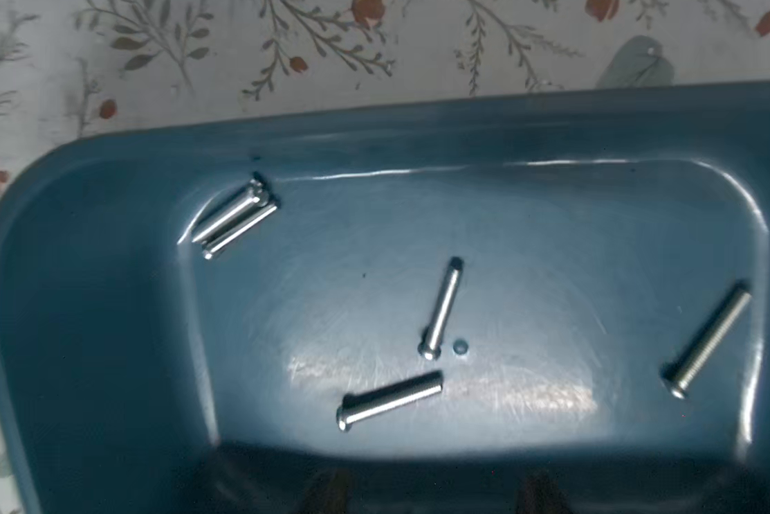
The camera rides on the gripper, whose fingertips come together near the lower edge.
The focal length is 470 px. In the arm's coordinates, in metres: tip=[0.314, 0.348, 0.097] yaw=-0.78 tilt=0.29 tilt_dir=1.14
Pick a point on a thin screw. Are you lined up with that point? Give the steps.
Thin screw: pixel (433, 336)
Spot straight below the gripper: (464, 330)
Error right in the picture ≈ -0.012 m
Error up in the picture ≈ -0.001 m
Picture right, in the arm's axes = (cos(yaw), sin(yaw)) = (cos(-0.78), sin(-0.78)) = (0.711, -0.703)
Picture up, in the arm's axes = (-sin(yaw), cos(yaw)) = (0.703, 0.711)
Move = error right * picture right + error up * picture up = -0.012 * (0.711, -0.703) + (-0.001) * (0.703, 0.711) = (-0.009, 0.008) m
New position = tip + move = (0.314, 0.348) + (-0.009, 0.008) = (0.305, 0.356) m
Distance to move = sqrt((-0.009)^2 + 0.008^2) = 0.012 m
Lined up (within 0.02 m)? 0.012 < 0.02, so yes
